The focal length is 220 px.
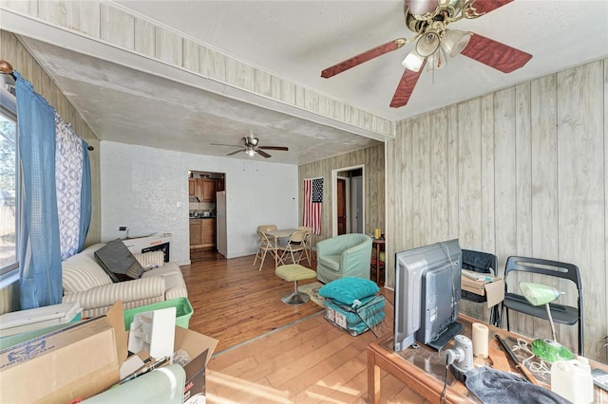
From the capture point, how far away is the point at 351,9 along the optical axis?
1.28 meters

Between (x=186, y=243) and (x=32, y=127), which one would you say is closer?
(x=32, y=127)

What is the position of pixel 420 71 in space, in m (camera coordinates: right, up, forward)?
(0.74, 0.83, 1.37)

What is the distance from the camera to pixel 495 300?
172 centimetres

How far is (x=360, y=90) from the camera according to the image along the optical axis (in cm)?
221

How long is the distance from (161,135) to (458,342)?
420 centimetres

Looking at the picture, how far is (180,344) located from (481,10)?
7.59 feet

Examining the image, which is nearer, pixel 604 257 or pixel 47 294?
pixel 47 294

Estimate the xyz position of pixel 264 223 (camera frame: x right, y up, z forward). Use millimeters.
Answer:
(-1020, -553, 5586)

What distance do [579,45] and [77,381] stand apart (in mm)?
3415

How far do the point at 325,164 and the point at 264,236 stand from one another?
88.8 inches

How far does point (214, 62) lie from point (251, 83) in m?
0.30

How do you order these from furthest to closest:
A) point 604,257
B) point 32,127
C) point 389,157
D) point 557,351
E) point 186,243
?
point 186,243 → point 389,157 → point 604,257 → point 32,127 → point 557,351

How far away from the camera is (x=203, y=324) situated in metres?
2.26

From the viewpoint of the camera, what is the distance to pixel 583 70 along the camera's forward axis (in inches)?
69.4

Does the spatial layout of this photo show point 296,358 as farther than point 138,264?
No

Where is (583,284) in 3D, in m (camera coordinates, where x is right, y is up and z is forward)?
(2.29, -0.67, 1.77)

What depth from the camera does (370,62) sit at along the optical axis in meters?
1.74

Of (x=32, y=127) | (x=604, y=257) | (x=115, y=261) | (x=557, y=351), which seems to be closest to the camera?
(x=557, y=351)

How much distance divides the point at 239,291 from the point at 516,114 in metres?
3.81

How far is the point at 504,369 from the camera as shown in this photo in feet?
3.07

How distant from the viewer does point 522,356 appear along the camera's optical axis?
1014 millimetres

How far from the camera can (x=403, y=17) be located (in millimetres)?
1343
